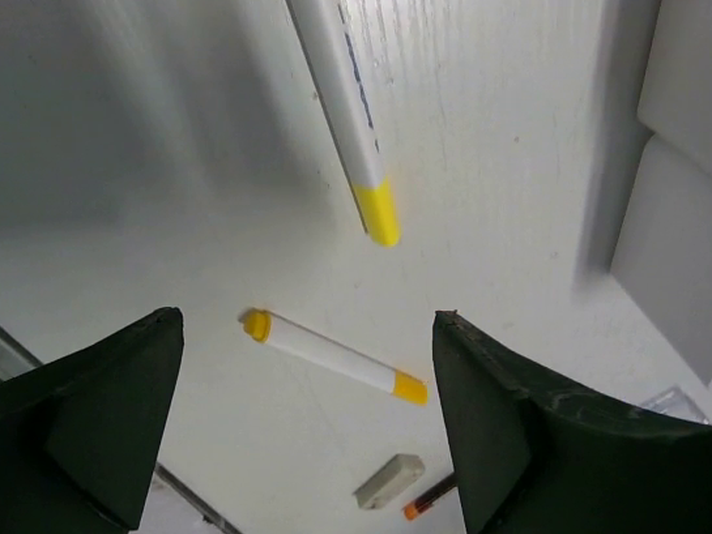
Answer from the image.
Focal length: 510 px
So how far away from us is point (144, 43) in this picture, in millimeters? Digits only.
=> 136
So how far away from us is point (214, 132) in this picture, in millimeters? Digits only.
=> 158
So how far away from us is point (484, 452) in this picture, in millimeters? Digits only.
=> 102
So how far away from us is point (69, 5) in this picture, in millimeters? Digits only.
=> 125
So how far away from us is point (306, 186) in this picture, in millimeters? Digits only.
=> 182
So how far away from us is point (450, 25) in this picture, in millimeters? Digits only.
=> 158
